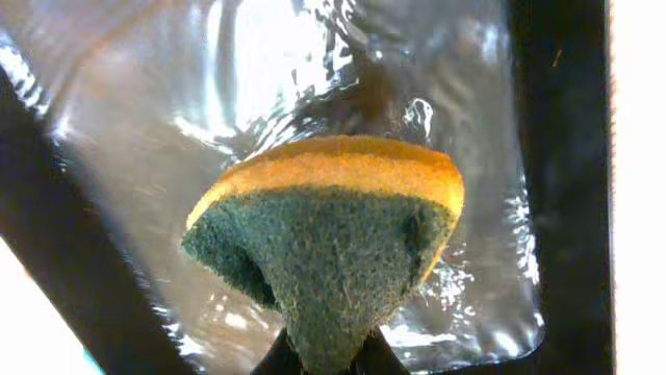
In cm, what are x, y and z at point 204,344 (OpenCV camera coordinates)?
(-6.5, 8.1, 17.2)

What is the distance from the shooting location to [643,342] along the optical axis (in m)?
0.166

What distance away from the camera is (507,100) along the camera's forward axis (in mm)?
124

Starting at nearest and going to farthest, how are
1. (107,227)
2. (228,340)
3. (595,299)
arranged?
1. (595,299)
2. (107,227)
3. (228,340)

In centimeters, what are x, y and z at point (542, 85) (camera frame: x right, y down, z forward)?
(7.2, -3.4, 11.3)

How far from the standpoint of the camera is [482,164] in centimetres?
13.3

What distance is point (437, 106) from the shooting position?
125mm

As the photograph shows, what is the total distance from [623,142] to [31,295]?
10.88 inches

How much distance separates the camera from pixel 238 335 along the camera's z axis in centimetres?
17.0

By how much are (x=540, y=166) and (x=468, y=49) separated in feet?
0.166

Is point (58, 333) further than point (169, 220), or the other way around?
point (58, 333)

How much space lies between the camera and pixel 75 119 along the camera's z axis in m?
0.132

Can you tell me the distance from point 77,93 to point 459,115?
14.6cm

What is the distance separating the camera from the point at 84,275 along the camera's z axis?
0.442 feet

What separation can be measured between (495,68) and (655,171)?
0.266 feet

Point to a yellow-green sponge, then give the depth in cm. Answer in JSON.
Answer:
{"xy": [333, 229], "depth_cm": 6.5}

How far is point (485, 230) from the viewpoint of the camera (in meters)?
0.144

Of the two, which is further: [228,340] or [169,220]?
[228,340]
